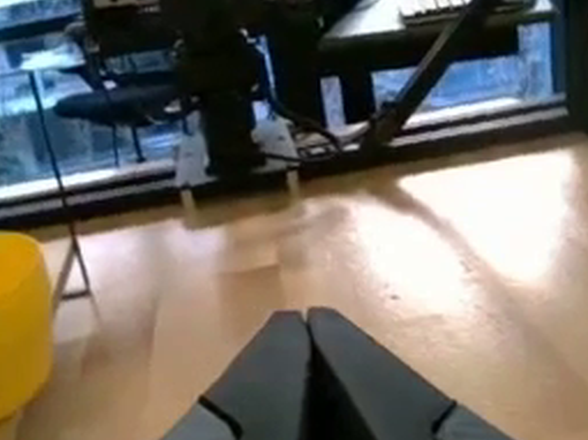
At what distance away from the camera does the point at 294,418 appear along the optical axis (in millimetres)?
71

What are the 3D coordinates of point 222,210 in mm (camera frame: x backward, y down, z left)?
(-751, -9, 74)

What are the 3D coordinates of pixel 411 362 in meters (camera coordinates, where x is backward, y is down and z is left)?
(-0.455, 0.086, -0.069)

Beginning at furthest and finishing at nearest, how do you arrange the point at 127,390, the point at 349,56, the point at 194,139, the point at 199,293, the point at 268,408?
the point at 349,56
the point at 194,139
the point at 199,293
the point at 127,390
the point at 268,408

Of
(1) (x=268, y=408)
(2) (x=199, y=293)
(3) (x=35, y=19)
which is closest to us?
(1) (x=268, y=408)

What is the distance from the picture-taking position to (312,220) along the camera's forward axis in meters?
0.697

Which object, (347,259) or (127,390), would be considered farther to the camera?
(347,259)

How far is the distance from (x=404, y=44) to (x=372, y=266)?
631 millimetres

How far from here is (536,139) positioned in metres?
0.814

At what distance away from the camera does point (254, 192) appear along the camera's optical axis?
2.573 ft

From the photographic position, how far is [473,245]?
597 mm

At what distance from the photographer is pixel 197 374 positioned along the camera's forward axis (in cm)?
47.3

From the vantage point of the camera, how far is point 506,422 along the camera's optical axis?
0.392 metres

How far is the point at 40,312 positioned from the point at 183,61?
0.397 metres

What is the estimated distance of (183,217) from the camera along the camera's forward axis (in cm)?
74.6

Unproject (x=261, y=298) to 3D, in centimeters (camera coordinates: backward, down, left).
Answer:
(-55.9, 5.9, 2.6)

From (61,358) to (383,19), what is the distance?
0.885 metres

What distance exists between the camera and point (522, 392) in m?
0.415

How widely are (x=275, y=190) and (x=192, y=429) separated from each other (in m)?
0.718

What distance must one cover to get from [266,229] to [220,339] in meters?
0.194

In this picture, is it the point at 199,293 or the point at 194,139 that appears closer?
the point at 199,293

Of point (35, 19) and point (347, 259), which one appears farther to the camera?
point (35, 19)

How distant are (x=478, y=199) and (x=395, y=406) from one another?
632 millimetres
